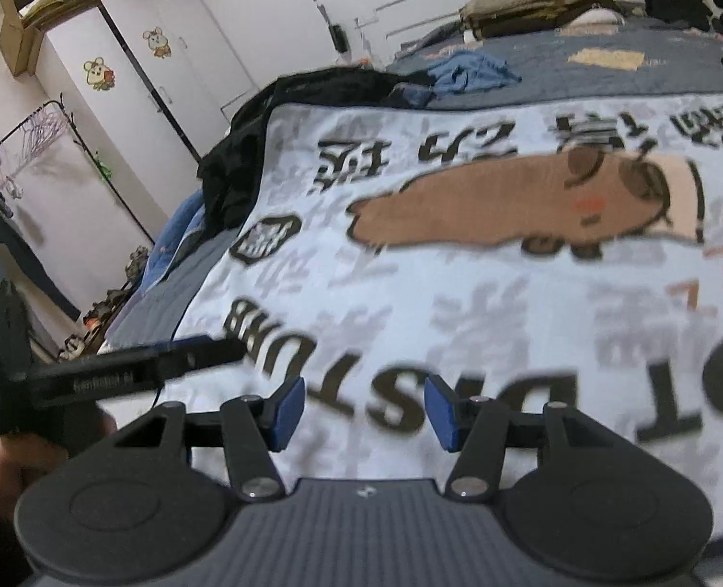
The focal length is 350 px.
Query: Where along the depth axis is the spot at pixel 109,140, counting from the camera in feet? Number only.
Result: 4.8
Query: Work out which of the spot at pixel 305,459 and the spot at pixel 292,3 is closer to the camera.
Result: spot at pixel 305,459
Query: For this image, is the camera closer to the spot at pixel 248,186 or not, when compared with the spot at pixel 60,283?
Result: Yes.
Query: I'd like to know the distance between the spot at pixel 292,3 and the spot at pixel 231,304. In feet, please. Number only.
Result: 7.2
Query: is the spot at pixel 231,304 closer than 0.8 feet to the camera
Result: No.
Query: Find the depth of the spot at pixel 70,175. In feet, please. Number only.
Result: 5.2
